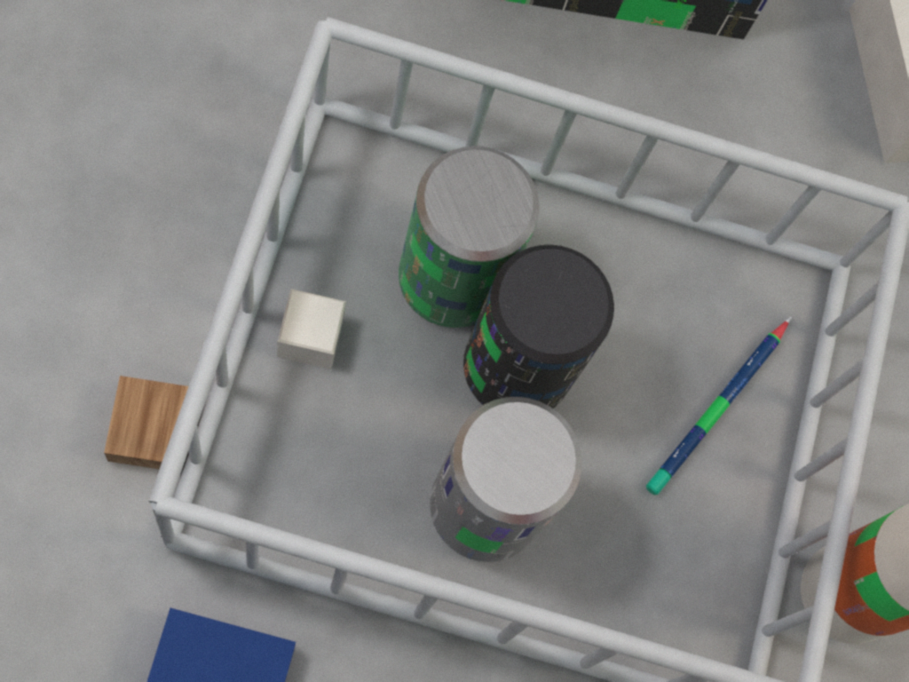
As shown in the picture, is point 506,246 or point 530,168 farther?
point 530,168

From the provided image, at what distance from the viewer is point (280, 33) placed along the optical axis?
97.1 cm

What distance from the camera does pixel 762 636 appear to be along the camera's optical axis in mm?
880

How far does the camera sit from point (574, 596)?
88.6 cm

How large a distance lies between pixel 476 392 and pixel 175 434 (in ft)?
0.650

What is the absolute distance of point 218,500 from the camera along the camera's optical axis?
34.57 inches

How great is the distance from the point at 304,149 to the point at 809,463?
351 millimetres

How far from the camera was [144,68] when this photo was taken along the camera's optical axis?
3.126 feet

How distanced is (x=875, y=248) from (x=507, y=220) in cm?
28.4

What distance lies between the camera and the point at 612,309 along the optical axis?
81.3 cm

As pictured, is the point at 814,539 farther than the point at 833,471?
No

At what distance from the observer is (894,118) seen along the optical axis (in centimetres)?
97.4

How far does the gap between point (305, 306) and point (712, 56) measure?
0.323m

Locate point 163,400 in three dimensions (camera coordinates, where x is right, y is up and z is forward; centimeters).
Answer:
(-16.3, -3.3, 87.0)

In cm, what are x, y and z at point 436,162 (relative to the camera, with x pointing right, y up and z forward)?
(-1.0, 9.5, 82.6)

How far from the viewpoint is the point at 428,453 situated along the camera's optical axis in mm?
901

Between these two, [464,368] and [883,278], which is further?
[464,368]
